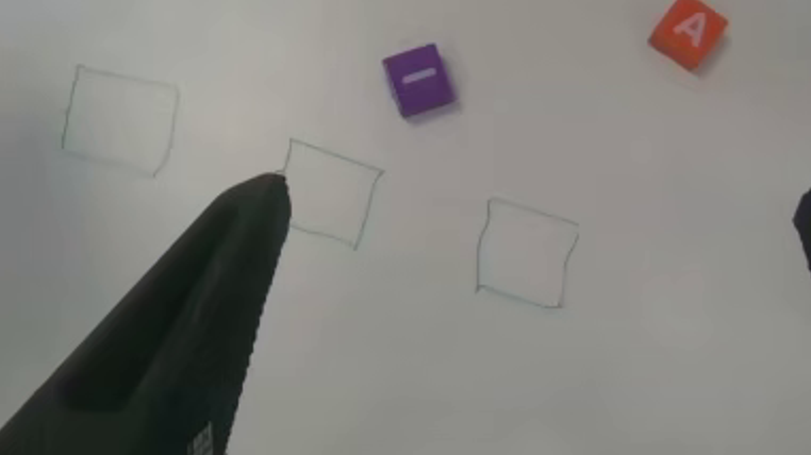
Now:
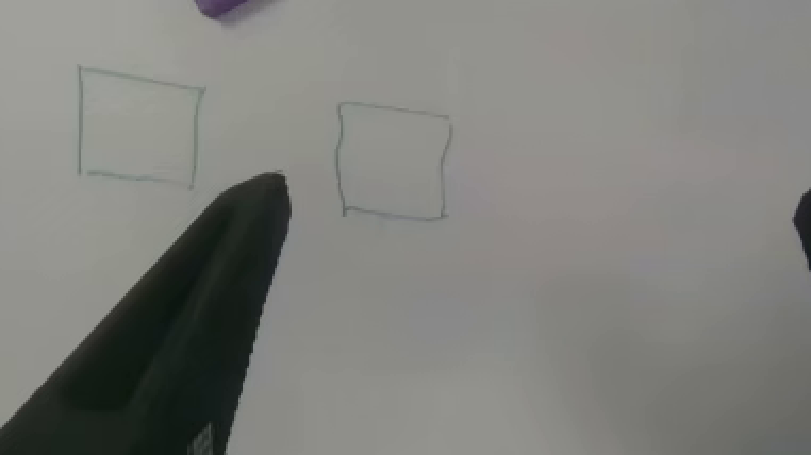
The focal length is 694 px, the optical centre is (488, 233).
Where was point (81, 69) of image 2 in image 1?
[292, 140]
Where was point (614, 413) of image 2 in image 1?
out of view
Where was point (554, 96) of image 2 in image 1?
[668, 220]
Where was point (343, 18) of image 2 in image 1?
[505, 132]
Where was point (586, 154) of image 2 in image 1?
[690, 273]
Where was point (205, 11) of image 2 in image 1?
[400, 111]
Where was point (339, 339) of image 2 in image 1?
[452, 400]
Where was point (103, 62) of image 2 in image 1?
[310, 138]
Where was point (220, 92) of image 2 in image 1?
[396, 175]
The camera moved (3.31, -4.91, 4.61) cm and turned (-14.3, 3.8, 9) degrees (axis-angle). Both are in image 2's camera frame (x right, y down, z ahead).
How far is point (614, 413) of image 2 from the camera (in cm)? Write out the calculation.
Match in image 1: out of view, so can't triangulate
Estimated depth ≈ 33.6 cm
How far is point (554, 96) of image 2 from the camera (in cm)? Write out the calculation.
Match in image 1: (668, 220)
Lens distortion: small
Corrected for the turn = (668, 220) rotated by (14.3, -3.8, -9) degrees = (608, 19)
Parallax in y = 19 - 96 = -77 px
Pixels from centre = 19 - 233 = -214 px
Depth = (focal length · move down - pixels from centre · move ahead) / parallax = (694 · (-4.91) - (-214) · 4.61) / (-77) = (-3407.54 - (-986.54)) / (-77) = -2421 / (-77) = 31.4 cm
